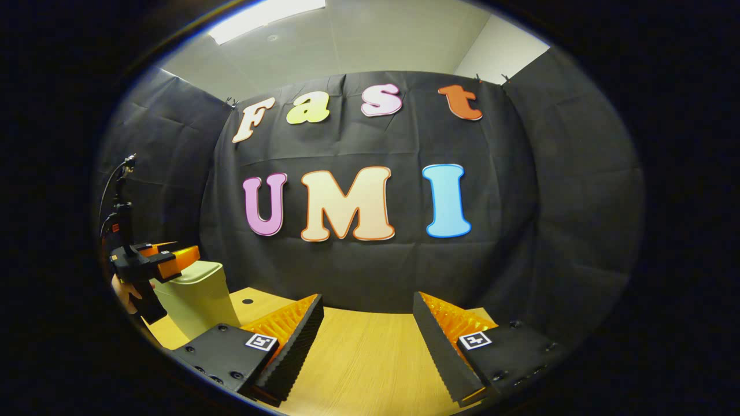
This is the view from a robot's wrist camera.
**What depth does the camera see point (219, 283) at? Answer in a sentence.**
From the lens, point (219, 283) is about 35.3 centimeters away.

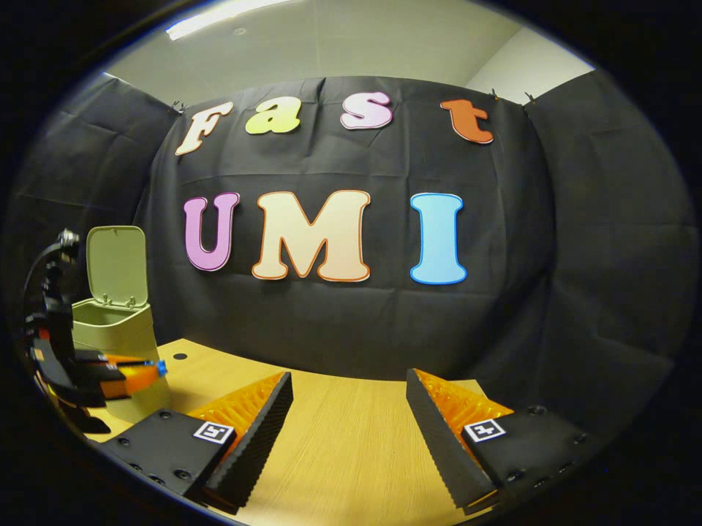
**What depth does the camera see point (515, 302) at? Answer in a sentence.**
From the lens, point (515, 302) is about 57.8 centimeters away.

